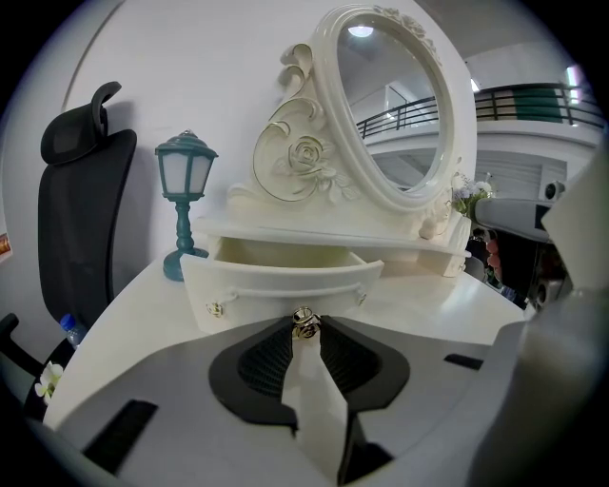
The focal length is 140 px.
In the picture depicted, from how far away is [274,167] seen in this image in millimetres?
212

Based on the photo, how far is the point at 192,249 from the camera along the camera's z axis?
17.5 centimetres

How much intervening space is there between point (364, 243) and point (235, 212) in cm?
20.2

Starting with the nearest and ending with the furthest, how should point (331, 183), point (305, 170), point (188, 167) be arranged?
point (188, 167), point (305, 170), point (331, 183)

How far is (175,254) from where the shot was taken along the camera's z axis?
16.5 cm

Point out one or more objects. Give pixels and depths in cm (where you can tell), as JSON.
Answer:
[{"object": "teal lantern lamp", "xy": [185, 202], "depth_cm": 14.5}, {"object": "oval mirror", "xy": [400, 105]}, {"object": "gold knob", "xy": [304, 321], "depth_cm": 9.9}]

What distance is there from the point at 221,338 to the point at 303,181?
236 mm

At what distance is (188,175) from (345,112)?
265mm

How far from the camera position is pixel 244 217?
230 mm

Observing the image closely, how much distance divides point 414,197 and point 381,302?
296 millimetres

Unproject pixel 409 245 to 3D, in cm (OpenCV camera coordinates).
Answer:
(17.6, 0.4, 20.5)

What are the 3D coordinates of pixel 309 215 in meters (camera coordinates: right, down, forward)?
(0.013, -0.052, 0.265)

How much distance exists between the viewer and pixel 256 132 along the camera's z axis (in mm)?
201

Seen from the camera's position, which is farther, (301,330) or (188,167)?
(188,167)

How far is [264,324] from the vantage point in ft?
0.300

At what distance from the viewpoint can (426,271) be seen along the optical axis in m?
0.336

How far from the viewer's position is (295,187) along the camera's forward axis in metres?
0.235
